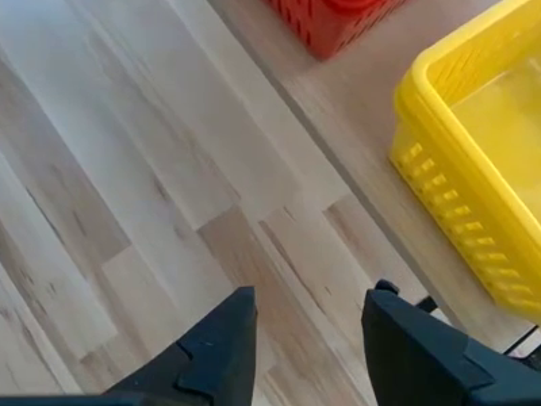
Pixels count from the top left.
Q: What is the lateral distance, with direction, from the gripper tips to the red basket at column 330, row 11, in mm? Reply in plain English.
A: Centering the tool tip on the red basket at column 330, row 11 calls for a sideways translation of 11 millimetres to the right.
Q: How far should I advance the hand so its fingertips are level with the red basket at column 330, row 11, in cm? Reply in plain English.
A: Looking down the gripper's axis, the fingertips are behind the red basket at column 330, row 11 by 7.7 centimetres.
